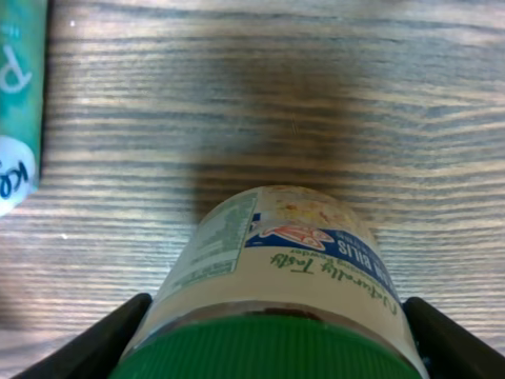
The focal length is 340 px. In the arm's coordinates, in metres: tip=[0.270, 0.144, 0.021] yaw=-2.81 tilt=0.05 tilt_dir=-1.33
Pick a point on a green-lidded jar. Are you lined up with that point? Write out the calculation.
Green-lidded jar: at (276, 306)
Spot straight below the gripper: (288, 254)
Offset right in the image ≈ -0.002 m
Offset up in the image ≈ 0.025 m (measured parallel to the ground, though from here the point appears below the landing spot)
Image right, in the arm's axes = (cos(yaw), sin(yaw)) = (cos(-2.81), sin(-2.81)) = (-0.946, -0.326)
Image up, in the arm's axes = (-sin(yaw), cos(yaw)) = (0.326, -0.946)
Move = offset right * image right + offset up * image up = -0.002 * (-0.946, -0.326) + 0.025 * (0.326, -0.946) = (0.010, -0.023) m
Goal = tip + move = (0.270, 0.144) + (0.010, -0.023) = (0.280, 0.121) m
Distance to move = sqrt(0.010^2 + (-0.023)^2) = 0.025 m
Lined up (within 0.02 m)? 0.025 >= 0.02, so no
